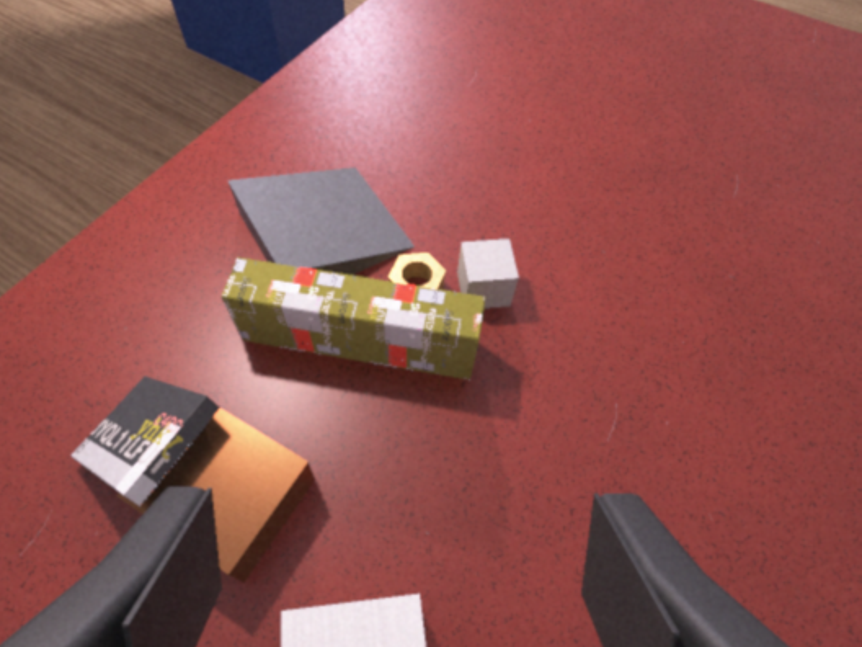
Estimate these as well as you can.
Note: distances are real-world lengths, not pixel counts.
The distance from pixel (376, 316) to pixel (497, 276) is 8.5 centimeters.
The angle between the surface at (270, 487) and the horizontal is 0 deg.
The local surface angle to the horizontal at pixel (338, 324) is 89 deg.
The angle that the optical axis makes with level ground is 58 deg.
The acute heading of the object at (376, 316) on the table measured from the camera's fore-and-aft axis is 84 deg.
